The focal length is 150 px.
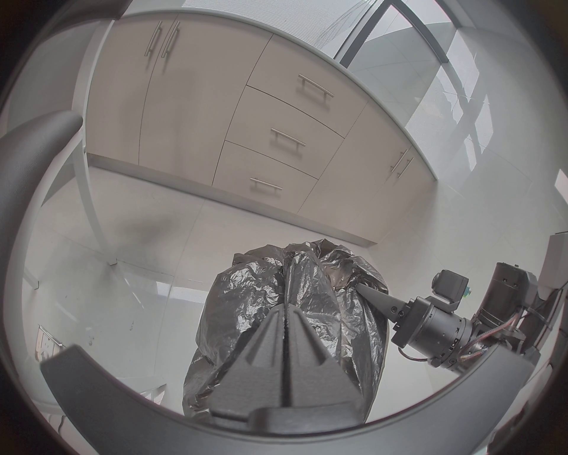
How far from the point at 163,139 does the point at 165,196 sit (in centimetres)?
26.7

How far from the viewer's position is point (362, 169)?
690 mm

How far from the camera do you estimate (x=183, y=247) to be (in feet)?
1.629

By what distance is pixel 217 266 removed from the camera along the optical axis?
0.516m

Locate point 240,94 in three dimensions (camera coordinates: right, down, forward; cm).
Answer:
(-15.2, -47.6, 42.7)

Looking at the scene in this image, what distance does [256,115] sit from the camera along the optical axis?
1.597ft

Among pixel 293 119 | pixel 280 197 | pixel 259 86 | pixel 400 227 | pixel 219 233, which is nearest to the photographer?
pixel 259 86

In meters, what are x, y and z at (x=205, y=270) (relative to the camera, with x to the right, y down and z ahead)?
(-0.266, 0.145, 0.481)

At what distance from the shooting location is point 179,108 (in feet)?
1.342

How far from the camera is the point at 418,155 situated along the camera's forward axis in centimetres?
64.9

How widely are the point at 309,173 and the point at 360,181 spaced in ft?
0.941

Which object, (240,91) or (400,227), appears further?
(400,227)

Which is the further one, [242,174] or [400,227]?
[400,227]

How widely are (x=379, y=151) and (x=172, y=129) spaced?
0.925m

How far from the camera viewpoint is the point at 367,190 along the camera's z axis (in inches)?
30.73

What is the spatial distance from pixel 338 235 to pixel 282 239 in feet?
1.594

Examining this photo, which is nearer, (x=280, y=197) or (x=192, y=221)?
(x=192, y=221)

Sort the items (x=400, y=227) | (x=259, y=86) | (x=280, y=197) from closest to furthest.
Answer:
(x=259, y=86) < (x=280, y=197) < (x=400, y=227)

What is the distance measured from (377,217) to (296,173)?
0.654m

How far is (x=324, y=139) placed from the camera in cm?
57.8

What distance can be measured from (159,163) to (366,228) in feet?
4.090

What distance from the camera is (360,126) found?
548 millimetres

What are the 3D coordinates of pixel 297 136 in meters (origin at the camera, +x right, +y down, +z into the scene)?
(0.055, -0.371, 0.561)
